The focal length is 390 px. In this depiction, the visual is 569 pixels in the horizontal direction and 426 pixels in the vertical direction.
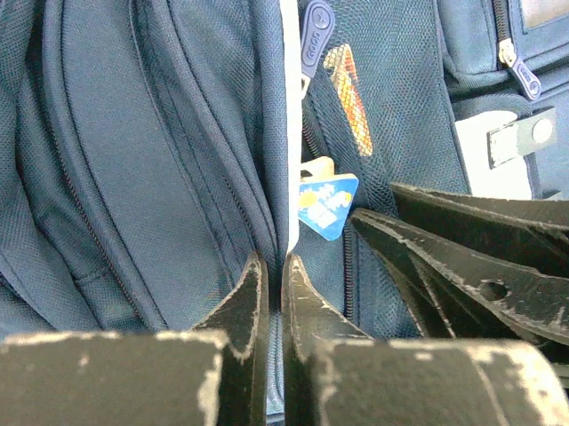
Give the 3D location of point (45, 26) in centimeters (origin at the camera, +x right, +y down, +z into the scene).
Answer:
(-8.2, -6.4, 13.0)

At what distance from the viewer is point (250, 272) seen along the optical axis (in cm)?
11.9

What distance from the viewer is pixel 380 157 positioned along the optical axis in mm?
190

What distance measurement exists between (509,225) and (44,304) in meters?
0.174

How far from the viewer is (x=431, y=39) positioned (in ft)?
0.653

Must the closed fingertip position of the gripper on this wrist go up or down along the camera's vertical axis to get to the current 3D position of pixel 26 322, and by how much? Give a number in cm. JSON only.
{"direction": "down", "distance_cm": 2.1}

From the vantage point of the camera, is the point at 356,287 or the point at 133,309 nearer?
the point at 133,309

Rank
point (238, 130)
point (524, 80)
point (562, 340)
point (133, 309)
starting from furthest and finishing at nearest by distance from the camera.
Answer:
1. point (524, 80)
2. point (133, 309)
3. point (238, 130)
4. point (562, 340)

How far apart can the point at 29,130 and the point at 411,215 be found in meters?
0.163

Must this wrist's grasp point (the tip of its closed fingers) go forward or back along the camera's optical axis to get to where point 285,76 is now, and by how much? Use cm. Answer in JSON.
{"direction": "back", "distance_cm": 2.0}

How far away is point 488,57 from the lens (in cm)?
23.8

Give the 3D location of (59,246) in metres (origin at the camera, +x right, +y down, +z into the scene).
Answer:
(-0.085, 0.013, 0.144)

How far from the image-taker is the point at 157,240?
0.147 m

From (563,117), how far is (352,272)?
19.8 cm

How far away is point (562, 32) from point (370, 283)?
21.8 centimetres

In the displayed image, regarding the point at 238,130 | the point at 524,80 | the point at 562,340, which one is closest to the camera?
the point at 562,340

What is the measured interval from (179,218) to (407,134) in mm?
125

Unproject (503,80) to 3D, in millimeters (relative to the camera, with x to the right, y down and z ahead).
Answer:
(140, -85, 244)

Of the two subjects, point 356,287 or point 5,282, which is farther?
point 356,287

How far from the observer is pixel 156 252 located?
0.484 ft

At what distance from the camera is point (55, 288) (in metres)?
0.139

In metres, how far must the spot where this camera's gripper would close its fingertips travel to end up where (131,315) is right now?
0.064

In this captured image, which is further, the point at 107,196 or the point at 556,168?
the point at 556,168

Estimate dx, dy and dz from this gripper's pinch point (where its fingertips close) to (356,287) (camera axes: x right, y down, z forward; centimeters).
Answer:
(4.0, 1.9, 4.7)

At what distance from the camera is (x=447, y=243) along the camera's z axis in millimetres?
147

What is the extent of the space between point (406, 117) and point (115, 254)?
153 millimetres

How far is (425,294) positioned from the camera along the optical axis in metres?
0.157
